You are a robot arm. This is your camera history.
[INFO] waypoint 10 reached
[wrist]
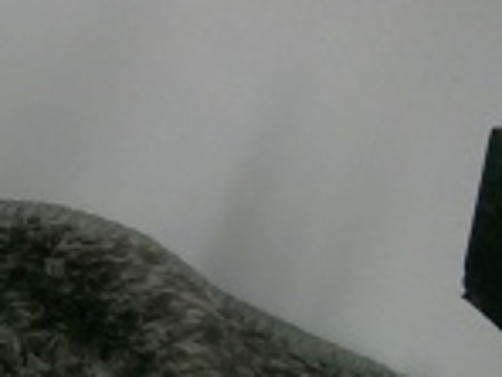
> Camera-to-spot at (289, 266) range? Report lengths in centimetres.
It's about 17.9 cm away.
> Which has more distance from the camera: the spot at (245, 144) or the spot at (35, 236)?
The spot at (245, 144) is further away.
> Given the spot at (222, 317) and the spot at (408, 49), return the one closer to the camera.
Going with the spot at (222, 317).
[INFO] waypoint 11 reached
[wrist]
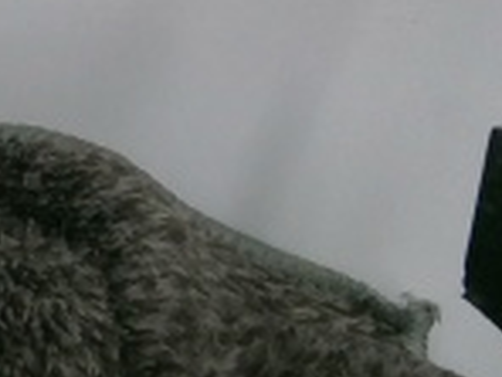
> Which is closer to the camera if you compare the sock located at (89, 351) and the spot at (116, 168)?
It's the sock located at (89, 351).
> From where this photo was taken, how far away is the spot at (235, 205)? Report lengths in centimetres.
I'd say 18.5 cm.
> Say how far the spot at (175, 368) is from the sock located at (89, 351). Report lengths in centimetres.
Looks like 2.4 cm.
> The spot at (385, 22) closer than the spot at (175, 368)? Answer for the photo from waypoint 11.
no
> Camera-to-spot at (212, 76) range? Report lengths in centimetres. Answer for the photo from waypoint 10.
19.2 cm.
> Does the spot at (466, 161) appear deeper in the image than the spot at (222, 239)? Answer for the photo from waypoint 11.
yes
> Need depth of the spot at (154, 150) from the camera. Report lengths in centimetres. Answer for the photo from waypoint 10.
Roughly 18.2 cm from the viewpoint.
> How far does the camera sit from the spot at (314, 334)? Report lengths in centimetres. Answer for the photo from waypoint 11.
Maybe 14.2 cm.
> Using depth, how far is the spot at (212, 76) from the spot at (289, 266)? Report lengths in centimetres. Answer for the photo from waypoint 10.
5.2 cm
